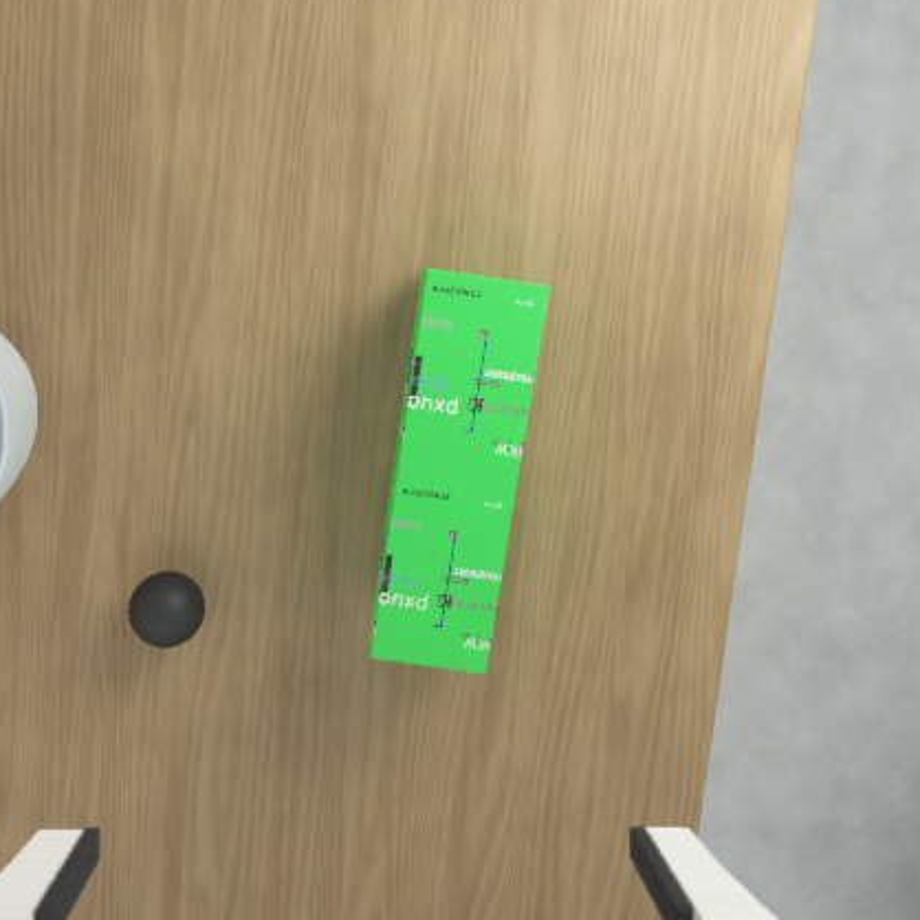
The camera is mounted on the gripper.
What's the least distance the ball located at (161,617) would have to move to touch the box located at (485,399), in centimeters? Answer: 9
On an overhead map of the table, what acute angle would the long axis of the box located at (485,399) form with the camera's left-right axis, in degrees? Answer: 81
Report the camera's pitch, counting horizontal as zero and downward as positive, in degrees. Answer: 78
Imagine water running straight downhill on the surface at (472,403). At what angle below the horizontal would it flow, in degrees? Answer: 0
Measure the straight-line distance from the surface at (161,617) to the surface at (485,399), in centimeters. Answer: 20
